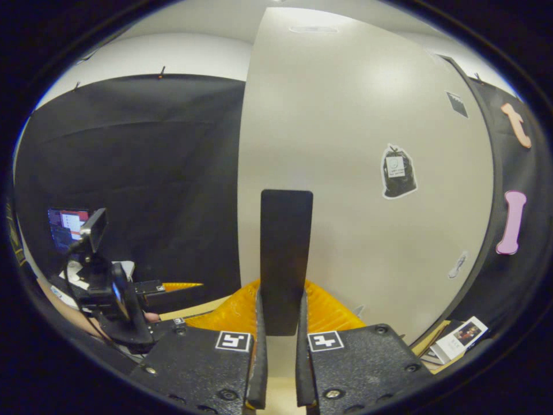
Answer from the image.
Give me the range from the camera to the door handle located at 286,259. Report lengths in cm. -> Around 10.7 cm
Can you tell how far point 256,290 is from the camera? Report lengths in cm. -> Around 11.3 cm
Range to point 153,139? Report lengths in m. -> Around 0.693 m
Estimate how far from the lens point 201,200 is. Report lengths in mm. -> Around 881 mm
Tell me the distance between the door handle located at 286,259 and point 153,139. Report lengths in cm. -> Around 93.0 cm
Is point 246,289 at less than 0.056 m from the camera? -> Nope
